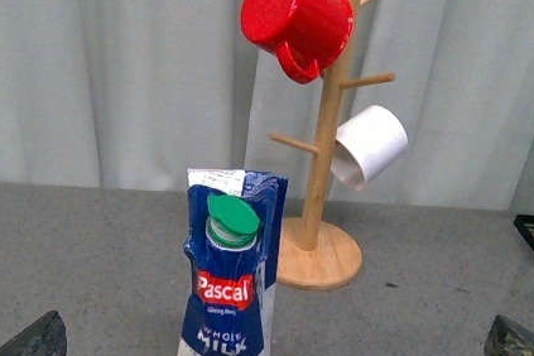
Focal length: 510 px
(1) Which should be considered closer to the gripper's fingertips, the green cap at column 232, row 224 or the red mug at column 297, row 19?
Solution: the green cap
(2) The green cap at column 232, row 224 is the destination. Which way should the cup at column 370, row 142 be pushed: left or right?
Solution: left
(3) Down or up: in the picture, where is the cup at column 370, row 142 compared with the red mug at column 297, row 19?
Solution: down
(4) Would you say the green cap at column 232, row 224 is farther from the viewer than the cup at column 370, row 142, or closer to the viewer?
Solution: closer
